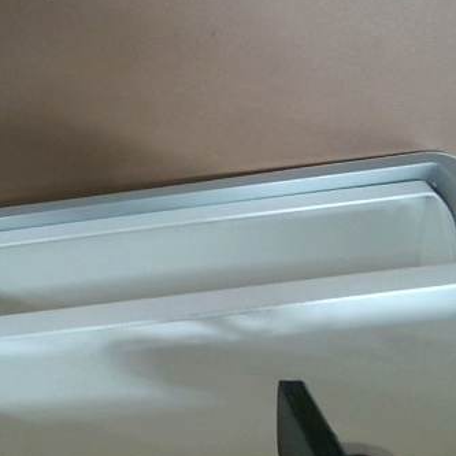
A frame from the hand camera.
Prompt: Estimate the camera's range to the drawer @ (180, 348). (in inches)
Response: 7.4 inches.

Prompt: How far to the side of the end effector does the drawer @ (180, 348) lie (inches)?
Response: Right by 0.7 inches.

